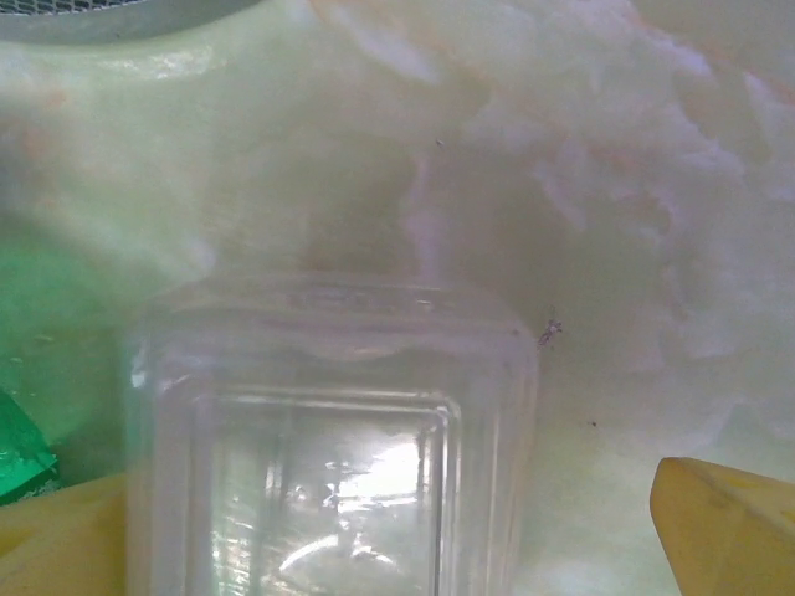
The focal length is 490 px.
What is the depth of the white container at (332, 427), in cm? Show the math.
Real size ≈ 10.2 cm
Opposite edges: (131, 435), (531, 435)
Size in pixels = 531 - 131 = 400 px
Distance from the camera = focal length · real size / size in pixels = 490 · 10.2 / 400 = 12.5 cm
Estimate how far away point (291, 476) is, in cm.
11.7
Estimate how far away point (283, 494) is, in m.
0.117
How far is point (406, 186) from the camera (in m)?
0.120
